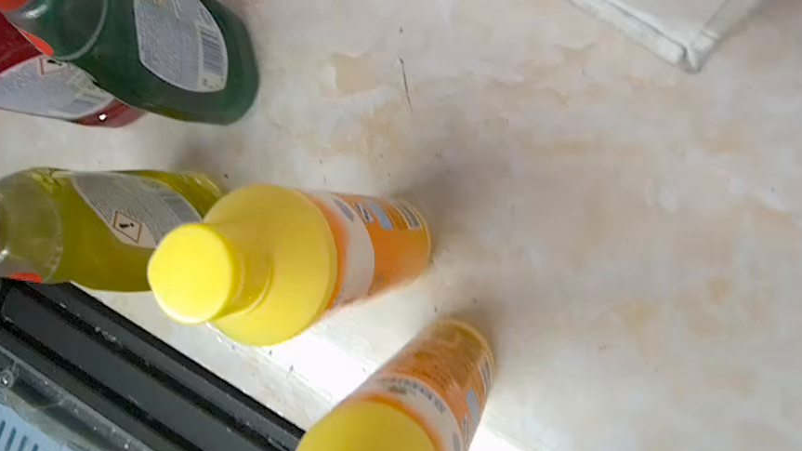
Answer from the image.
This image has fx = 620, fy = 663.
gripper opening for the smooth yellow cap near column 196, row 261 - 0.027 m
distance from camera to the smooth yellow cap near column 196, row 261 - 0.183 m
